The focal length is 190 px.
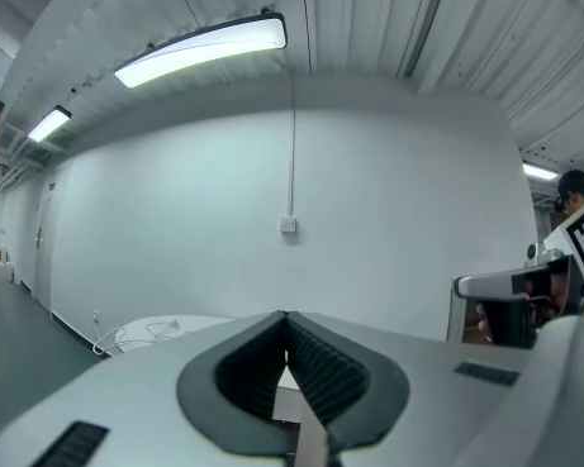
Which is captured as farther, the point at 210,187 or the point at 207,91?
the point at 207,91

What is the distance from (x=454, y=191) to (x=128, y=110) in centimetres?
312.1

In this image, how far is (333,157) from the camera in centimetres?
114.8

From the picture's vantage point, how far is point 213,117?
128.9cm

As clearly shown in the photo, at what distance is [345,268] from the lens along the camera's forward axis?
1061 millimetres

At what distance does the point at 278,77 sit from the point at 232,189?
1.04 meters

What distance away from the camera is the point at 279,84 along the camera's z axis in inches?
50.04

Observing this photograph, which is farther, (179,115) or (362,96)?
(179,115)

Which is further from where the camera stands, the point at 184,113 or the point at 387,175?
the point at 184,113

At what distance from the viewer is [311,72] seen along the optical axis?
1.26 metres

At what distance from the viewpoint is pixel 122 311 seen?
3.797 ft

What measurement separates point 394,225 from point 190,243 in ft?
4.21

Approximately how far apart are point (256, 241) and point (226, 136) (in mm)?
819

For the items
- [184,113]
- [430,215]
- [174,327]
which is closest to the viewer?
[174,327]

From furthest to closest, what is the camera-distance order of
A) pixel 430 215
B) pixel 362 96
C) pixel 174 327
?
pixel 362 96 → pixel 430 215 → pixel 174 327

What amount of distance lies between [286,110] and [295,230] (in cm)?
88.5

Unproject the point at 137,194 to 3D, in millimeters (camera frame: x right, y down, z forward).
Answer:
(-1269, -309, 1273)

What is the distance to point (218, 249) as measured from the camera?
1.14 meters

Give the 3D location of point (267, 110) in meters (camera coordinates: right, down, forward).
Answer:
(-0.169, -0.910, 1.243)

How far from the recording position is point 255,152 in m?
1.21

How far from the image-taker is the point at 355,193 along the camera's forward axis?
1107mm

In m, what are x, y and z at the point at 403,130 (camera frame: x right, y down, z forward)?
(0.785, -0.698, 1.126)

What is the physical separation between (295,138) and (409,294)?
1.20 metres
